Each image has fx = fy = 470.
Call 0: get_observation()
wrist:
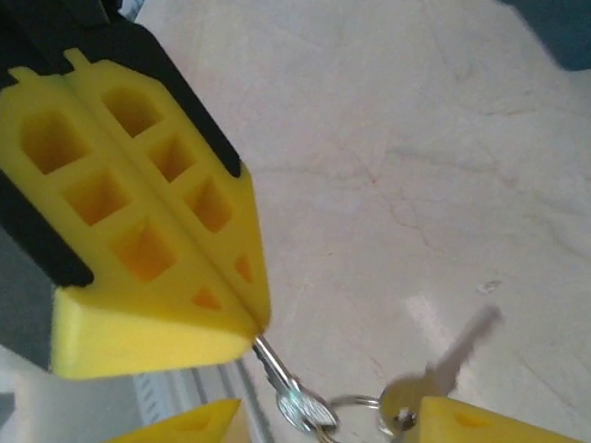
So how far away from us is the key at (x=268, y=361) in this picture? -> 10.6 cm.
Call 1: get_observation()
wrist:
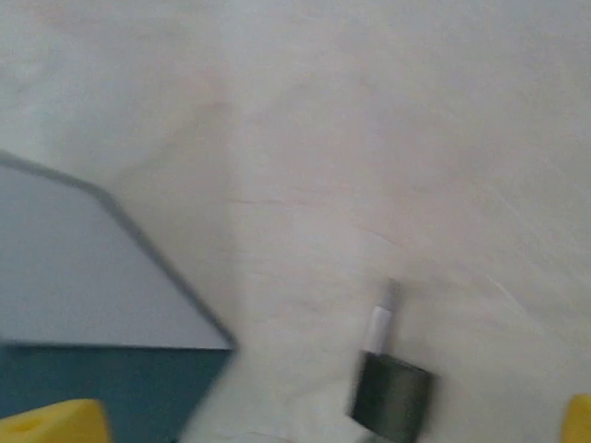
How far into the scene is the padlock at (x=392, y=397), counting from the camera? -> 17.7 cm.
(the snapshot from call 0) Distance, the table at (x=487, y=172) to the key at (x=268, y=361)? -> 15.4 cm.
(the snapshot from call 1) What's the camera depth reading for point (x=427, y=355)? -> 18.5 cm.
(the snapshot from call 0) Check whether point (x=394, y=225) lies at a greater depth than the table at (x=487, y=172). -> Yes.
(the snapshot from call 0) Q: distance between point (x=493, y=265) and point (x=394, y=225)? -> 5.9 cm.
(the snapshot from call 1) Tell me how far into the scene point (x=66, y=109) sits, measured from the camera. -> 37.8 cm.
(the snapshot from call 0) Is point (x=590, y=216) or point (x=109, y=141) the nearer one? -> Point (x=109, y=141).
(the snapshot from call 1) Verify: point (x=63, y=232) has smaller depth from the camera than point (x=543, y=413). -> No.
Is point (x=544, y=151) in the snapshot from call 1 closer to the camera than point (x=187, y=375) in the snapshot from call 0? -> Yes.
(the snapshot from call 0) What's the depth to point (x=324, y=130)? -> 30.0 cm.
